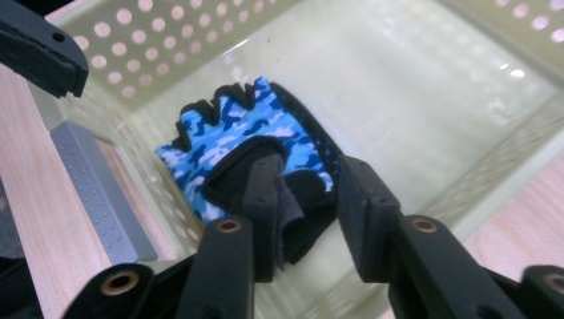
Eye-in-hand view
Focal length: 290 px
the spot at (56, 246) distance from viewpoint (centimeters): 20.1
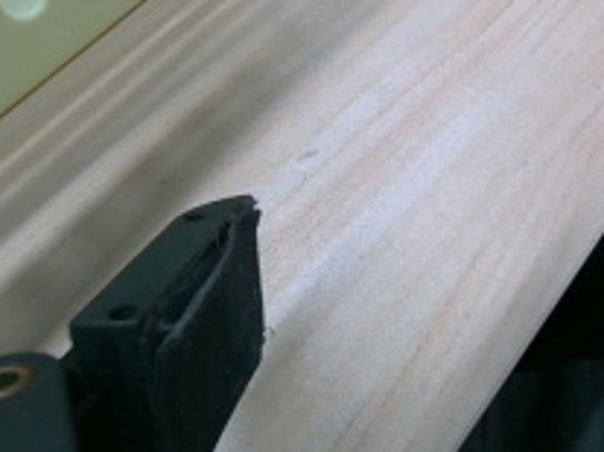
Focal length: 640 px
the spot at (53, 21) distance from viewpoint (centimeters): 13.7
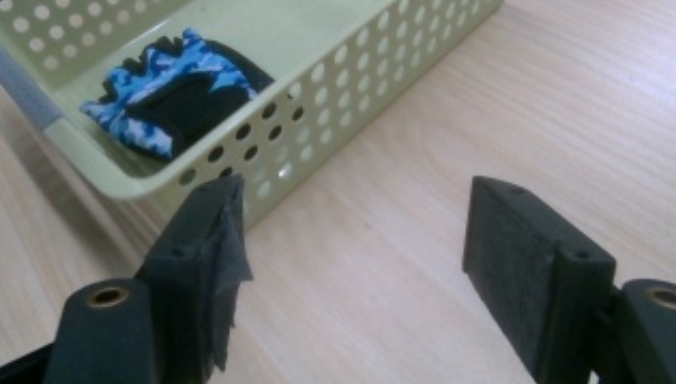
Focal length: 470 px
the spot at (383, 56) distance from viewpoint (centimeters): 24.0
